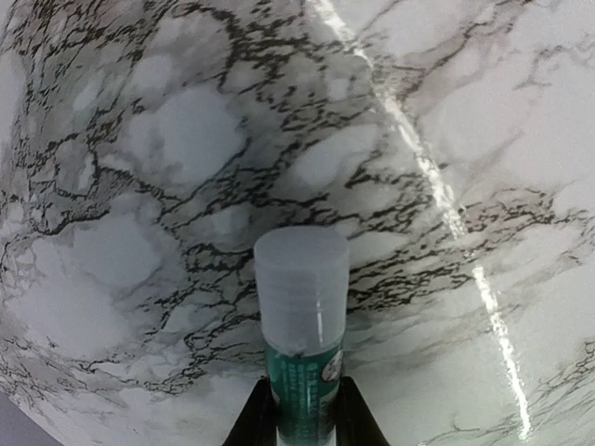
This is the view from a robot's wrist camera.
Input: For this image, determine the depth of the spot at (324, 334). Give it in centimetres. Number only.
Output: 6.1
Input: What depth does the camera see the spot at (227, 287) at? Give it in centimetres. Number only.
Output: 8.2
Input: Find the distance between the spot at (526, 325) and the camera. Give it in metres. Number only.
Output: 0.082
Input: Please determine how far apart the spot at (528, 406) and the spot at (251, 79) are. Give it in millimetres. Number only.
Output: 163
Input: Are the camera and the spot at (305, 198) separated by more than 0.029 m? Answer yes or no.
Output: Yes.
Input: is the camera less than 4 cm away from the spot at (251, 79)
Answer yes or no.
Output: No.
